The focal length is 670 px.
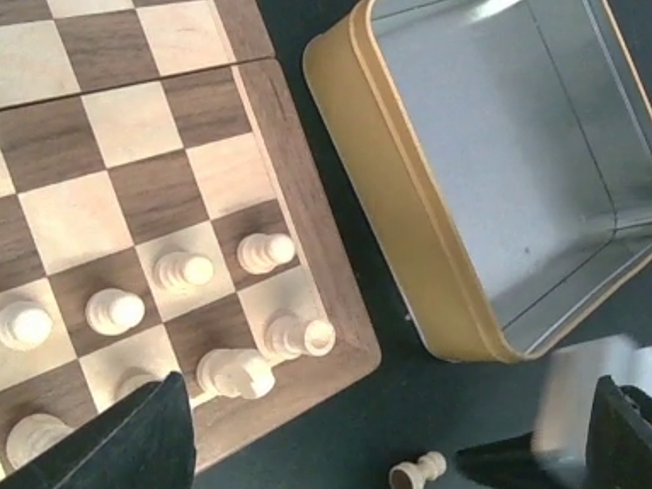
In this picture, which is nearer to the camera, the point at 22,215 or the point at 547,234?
the point at 22,215

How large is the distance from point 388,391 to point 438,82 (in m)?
0.169

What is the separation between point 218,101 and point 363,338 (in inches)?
4.61

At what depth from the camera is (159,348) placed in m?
0.249

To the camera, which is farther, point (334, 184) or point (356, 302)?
point (334, 184)

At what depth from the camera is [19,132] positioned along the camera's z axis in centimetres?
23.4

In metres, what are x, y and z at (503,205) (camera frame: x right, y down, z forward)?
(0.103, -0.023, 0.380)

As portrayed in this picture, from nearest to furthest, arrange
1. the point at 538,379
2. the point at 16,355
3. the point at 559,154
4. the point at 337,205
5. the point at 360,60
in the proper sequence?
the point at 16,355 < the point at 360,60 < the point at 337,205 < the point at 538,379 < the point at 559,154

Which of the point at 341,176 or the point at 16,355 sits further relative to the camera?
the point at 341,176

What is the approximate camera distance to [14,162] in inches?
9.14

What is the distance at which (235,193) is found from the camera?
0.271 m

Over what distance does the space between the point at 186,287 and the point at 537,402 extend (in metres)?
0.220

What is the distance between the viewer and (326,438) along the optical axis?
30.5cm

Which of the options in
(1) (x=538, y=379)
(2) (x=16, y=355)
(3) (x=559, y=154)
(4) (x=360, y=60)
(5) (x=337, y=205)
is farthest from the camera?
(3) (x=559, y=154)

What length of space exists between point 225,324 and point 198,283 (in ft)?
0.065

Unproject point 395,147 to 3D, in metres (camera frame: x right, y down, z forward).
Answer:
(0.031, -0.043, 0.290)

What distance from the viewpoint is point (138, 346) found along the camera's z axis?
246 mm

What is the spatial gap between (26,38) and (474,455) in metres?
0.242

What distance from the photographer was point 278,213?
27.9 centimetres

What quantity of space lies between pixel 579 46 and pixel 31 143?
30.3 cm

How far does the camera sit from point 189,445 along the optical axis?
0.330 feet

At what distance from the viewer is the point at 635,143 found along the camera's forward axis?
38.3 cm

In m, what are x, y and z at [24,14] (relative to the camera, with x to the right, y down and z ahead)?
(-0.106, -0.081, 0.239)
